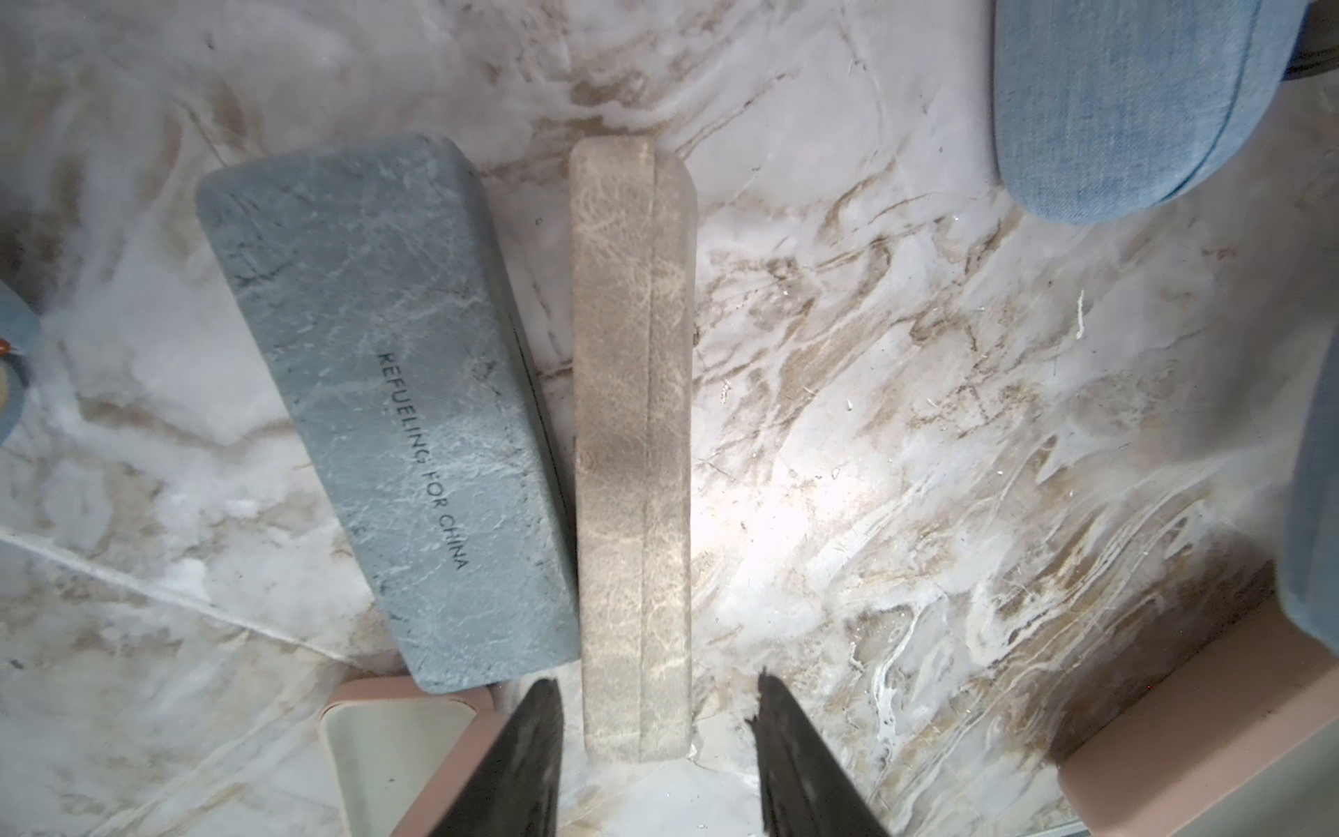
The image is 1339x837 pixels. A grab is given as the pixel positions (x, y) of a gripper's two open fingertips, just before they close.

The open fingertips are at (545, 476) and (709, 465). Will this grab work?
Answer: Yes

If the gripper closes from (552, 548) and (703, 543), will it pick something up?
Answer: Yes

